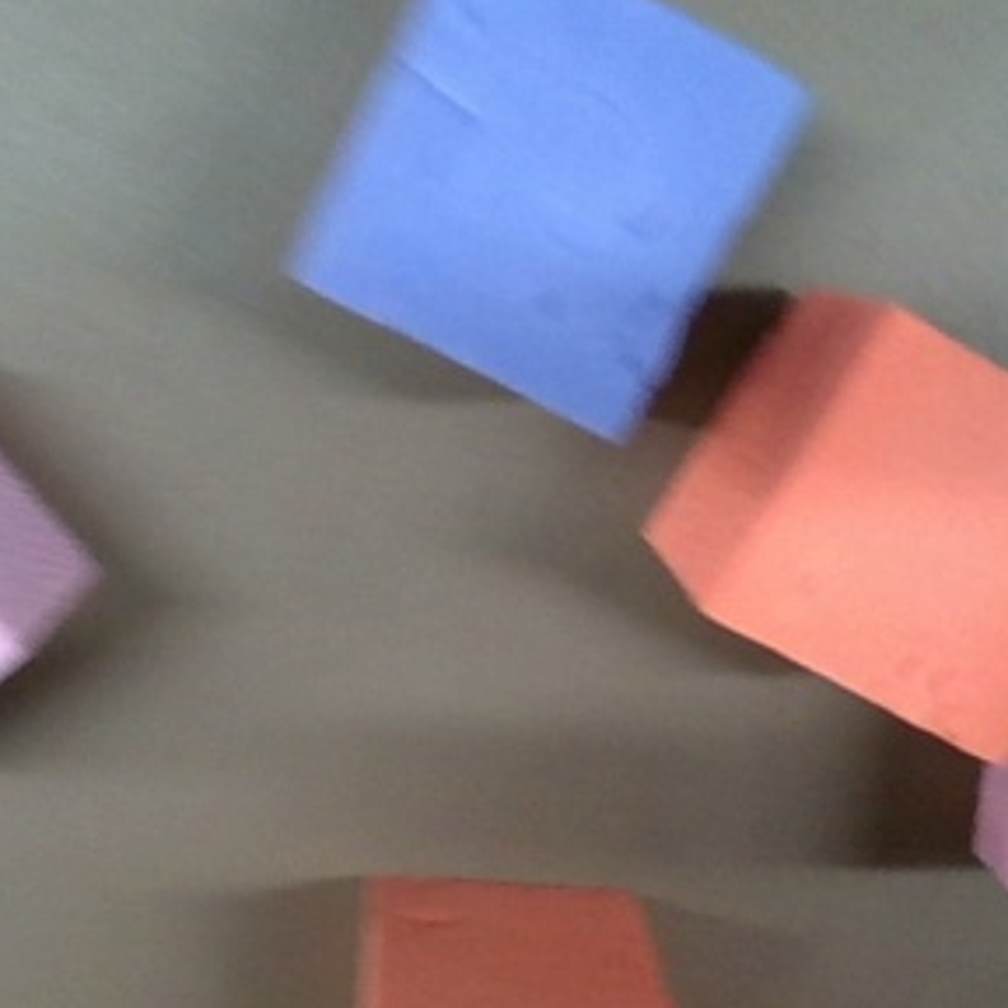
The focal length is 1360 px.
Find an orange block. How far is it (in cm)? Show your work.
Location: (894, 516)
Opposite edges: (827, 678), (998, 368)
Size in pixels = sqrt((998 - 827)^2 + (678 - 368)^2) = 354 px
Physical size ≈ 5.8 cm
Depth = focal length * physical size / size in pixels = 1360 * 5.8 / 354 = 22.3 cm
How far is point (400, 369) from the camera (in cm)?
27.4
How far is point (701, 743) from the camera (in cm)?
30.0
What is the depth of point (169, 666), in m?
0.289
